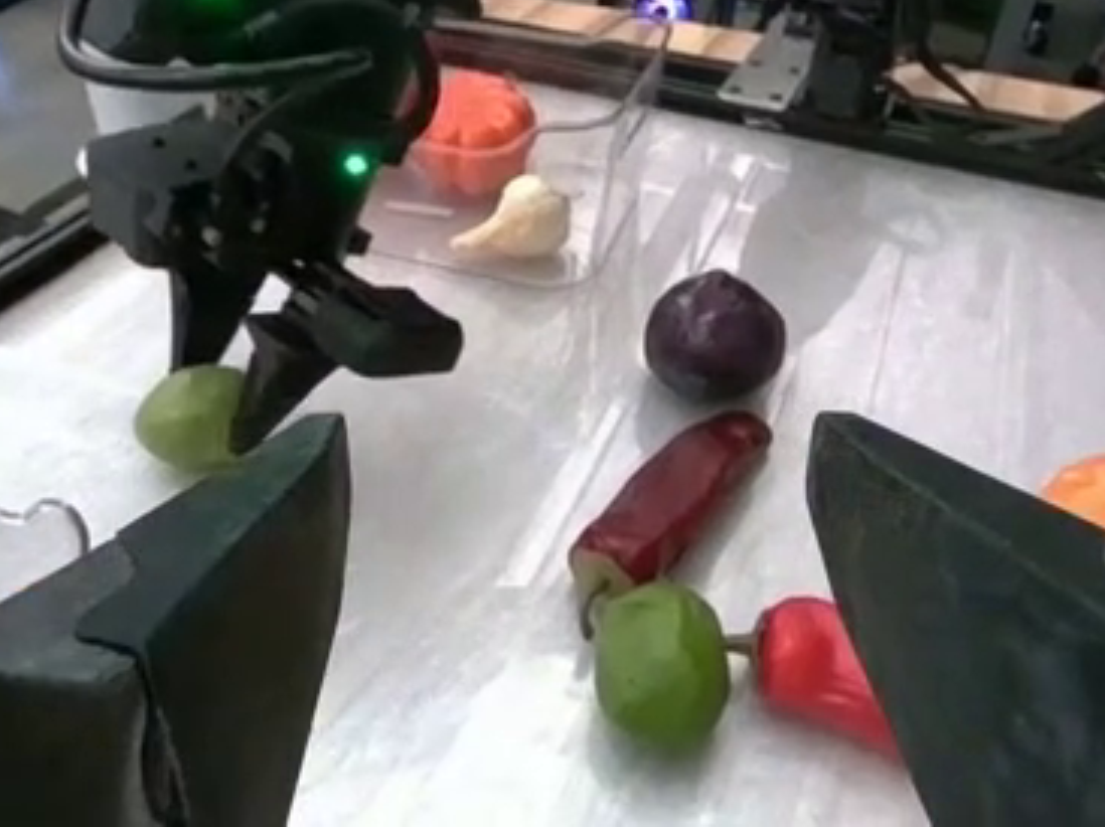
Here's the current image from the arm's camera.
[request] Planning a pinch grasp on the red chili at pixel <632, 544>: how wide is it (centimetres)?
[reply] About 3.5 centimetres.
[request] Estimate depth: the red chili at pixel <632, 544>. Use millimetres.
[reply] Roughly 363 millimetres from the viewpoint.
